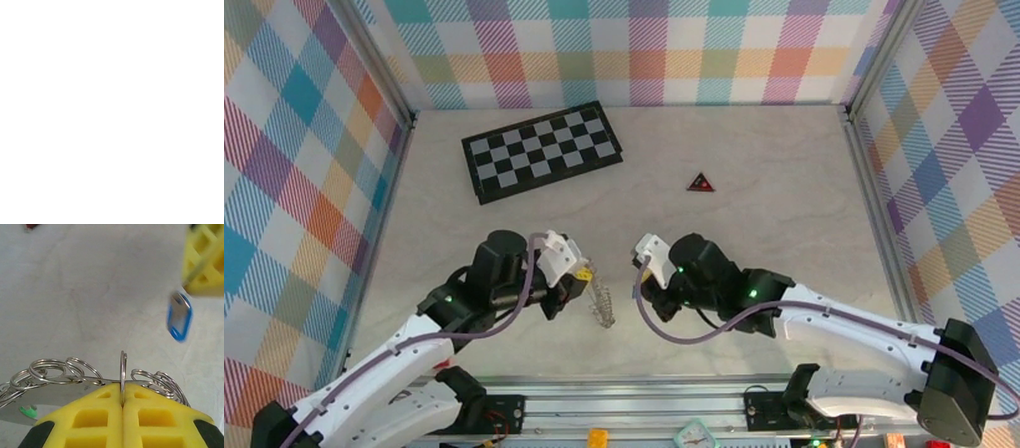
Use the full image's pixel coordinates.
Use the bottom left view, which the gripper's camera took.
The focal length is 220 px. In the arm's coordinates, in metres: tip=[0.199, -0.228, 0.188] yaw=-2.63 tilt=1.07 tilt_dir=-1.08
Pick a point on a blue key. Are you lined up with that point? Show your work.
Blue key: at (179, 316)
Going straight down, the gripper lands at: (116, 440)
Gap right in the picture ≈ 0.043 m
Gap up in the picture ≈ 0.066 m
Picture right, in the arm's axes = (cos(yaw), sin(yaw)) = (cos(-2.63), sin(-2.63)) = (-0.872, -0.490)
Picture up, in the arm's axes = (-sin(yaw), cos(yaw)) = (0.490, -0.872)
Move = gap right · picture right + gap up · picture up = 0.043 · (-0.872, -0.490) + 0.066 · (0.490, -0.872) = (-0.005, -0.079) m
New position = tip + move = (0.199, -0.228) + (-0.005, -0.079) = (0.194, -0.307) m
Length of the move = √((-0.005)² + (-0.079)²) = 0.079 m
Lined up (within 0.02 m)? 0.079 ≥ 0.02, so no
